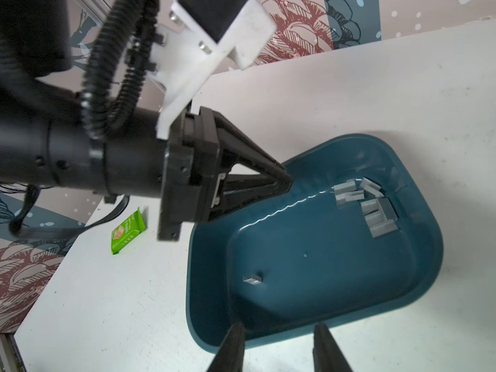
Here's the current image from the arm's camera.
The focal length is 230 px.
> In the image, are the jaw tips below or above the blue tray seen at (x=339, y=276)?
Below.
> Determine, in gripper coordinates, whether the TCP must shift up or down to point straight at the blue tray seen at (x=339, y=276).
Down.
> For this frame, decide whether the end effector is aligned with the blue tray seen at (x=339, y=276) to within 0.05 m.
No.
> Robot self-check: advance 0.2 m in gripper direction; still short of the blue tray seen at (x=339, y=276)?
No.
